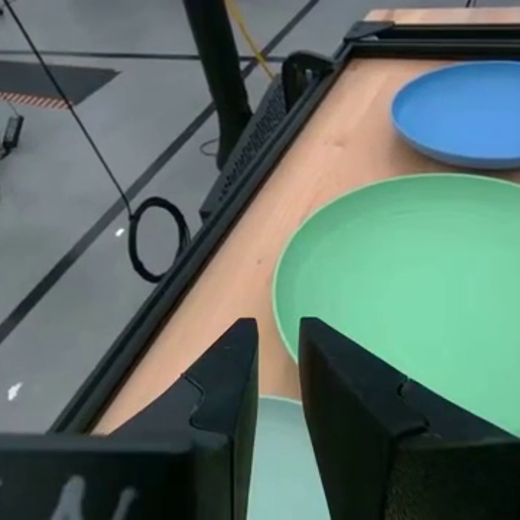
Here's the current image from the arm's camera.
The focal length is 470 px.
Operator: What side-to-side motion aligns the claw with the large green plate at pixel (x=454, y=267)?
Robot: Right: 161 mm.
Operator: Distance from the jaw tips to the large green plate at pixel (x=454, y=267) along the approach axis?
Robot: 252 mm.
